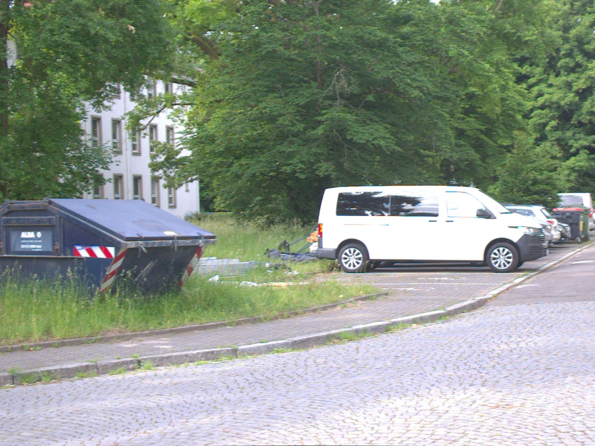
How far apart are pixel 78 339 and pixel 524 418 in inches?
287

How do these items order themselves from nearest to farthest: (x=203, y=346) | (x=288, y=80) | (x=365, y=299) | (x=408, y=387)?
1. (x=408, y=387)
2. (x=203, y=346)
3. (x=365, y=299)
4. (x=288, y=80)

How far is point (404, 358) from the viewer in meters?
12.6

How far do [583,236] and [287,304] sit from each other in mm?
30572

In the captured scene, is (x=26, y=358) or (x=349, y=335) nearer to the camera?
(x=26, y=358)

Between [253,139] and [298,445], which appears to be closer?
[298,445]

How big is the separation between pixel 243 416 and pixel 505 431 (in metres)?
2.04

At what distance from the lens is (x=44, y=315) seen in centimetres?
1535

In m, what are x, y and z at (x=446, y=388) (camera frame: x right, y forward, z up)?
(1.20, 10.30, -1.33)

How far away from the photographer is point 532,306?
18960 millimetres

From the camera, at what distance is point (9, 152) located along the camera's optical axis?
1285 inches

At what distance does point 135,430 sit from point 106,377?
4.07 meters

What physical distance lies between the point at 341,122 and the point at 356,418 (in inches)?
1367

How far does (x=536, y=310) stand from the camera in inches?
711

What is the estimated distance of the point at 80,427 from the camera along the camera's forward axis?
905cm

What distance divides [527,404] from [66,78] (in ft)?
98.2

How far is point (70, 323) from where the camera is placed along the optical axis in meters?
15.1

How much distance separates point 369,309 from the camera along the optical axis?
1865cm

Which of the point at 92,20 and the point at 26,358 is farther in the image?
the point at 92,20

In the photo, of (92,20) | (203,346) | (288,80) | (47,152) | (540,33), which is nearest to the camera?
(203,346)

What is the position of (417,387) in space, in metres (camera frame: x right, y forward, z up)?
(0.97, 10.33, -1.33)

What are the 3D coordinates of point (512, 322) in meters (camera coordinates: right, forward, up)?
(2.76, 16.35, -1.27)

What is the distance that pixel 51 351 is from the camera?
14.4 meters
